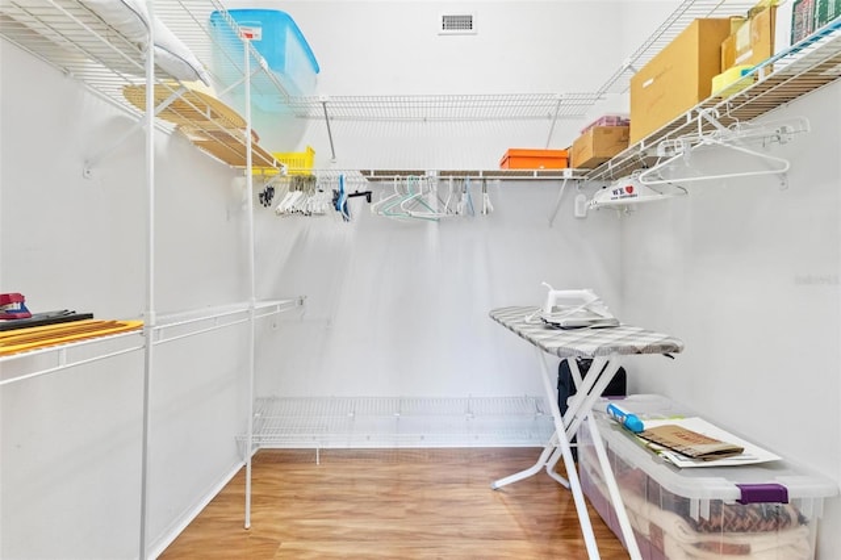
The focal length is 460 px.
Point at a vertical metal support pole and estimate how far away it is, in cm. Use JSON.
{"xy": [250, 281], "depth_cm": 208.5}
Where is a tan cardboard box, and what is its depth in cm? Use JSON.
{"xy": [677, 76], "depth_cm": 193.6}
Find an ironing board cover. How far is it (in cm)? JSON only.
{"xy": [584, 337], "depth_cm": 183.2}
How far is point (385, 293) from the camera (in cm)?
308.1
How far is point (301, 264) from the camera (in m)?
3.068
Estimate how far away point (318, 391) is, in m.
3.072
